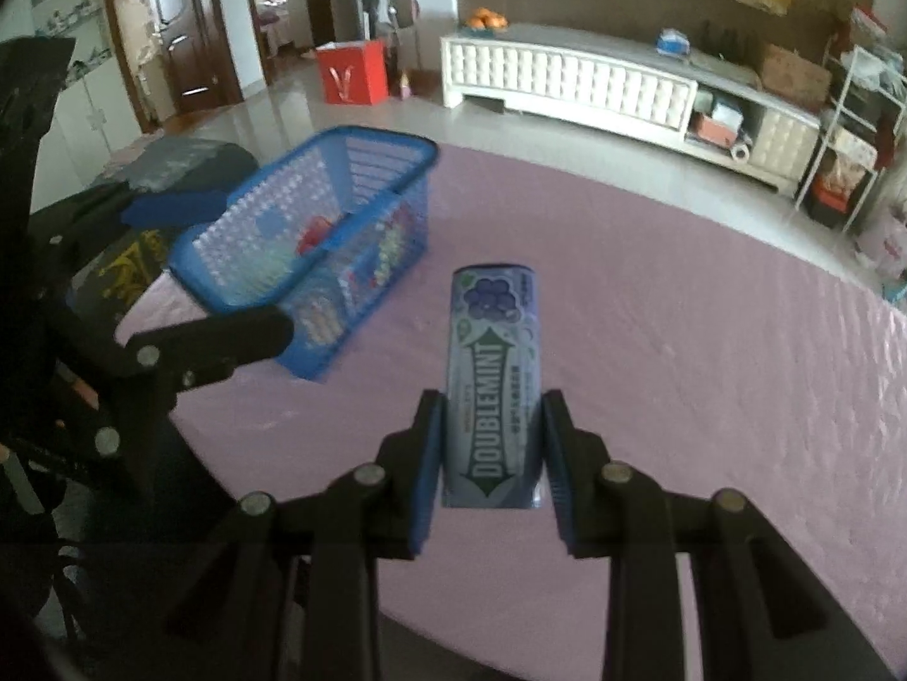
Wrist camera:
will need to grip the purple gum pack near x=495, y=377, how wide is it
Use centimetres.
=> Approximately 3cm.
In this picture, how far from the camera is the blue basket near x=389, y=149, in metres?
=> Approximately 0.40m.
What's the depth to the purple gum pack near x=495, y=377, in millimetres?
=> Approximately 115mm.
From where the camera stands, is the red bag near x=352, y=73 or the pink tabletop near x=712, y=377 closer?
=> The pink tabletop.
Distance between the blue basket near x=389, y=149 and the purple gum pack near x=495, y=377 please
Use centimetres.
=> Approximately 36cm.
